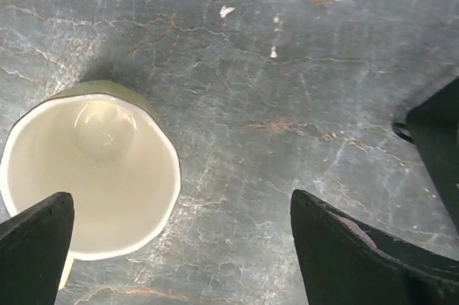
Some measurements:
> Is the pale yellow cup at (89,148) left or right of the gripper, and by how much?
68 millimeters to the left
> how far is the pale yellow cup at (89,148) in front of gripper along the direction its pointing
about 101 millimeters
